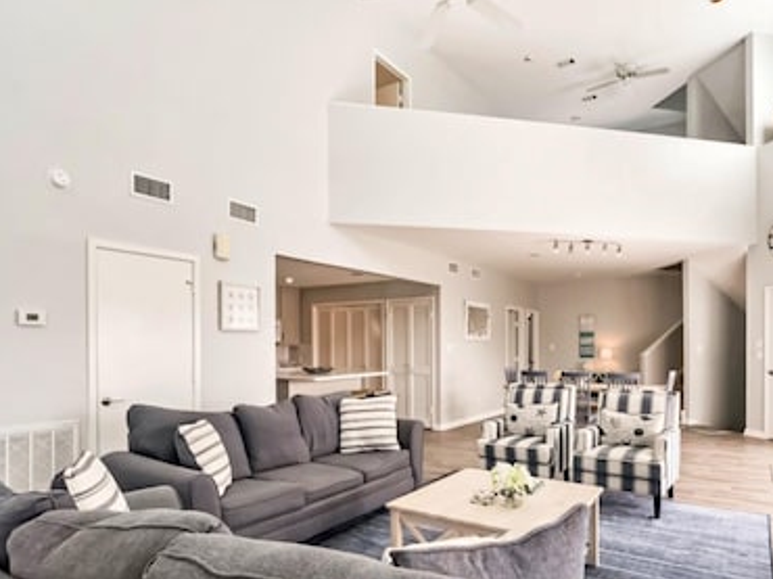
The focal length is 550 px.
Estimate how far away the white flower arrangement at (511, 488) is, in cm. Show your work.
Edge pixels: (472, 501), (541, 482)
True span ≈ 38.1 cm
Apparent span = sqrt((541 - 472)^2 + (501 - 482)^2) = 72 px
Depth = focal length * true span / apparent span = 550 * 38.1 / 72 = 291.0 cm
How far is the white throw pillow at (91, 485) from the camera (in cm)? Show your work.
Edge pixels: (84, 451), (122, 511)
True span ≈ 25.7 cm
Apparent span = sqrt((122 - 84)^2 + (511 - 451)^2) = 71 px
Depth = focal length * true span / apparent span = 550 * 25.7 / 71 = 199.1 cm
